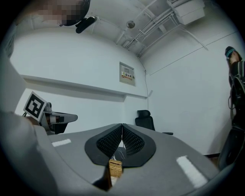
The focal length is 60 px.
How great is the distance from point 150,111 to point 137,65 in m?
1.370

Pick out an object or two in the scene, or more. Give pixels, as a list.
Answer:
- wicker box (115,168)

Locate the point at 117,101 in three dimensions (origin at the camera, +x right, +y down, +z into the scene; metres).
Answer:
(-0.092, 0.110, 1.091)

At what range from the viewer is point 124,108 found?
43.18 inches

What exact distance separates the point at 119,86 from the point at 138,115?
2.203 feet

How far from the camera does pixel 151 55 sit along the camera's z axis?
1489mm

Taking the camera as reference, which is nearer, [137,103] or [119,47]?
[137,103]

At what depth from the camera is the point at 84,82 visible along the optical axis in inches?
27.24

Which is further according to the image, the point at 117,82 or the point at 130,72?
the point at 130,72

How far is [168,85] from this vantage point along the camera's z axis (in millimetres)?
1069

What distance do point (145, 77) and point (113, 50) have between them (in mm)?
1128

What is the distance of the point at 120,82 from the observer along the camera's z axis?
104.0 cm

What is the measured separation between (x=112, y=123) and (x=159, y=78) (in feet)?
4.801

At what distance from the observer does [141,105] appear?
50.00 inches

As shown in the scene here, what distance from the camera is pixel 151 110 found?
4.506 ft

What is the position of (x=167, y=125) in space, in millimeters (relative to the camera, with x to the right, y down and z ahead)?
(974, 652, 963)

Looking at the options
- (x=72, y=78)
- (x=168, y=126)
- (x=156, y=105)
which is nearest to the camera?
(x=72, y=78)

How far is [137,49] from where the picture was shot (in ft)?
5.176
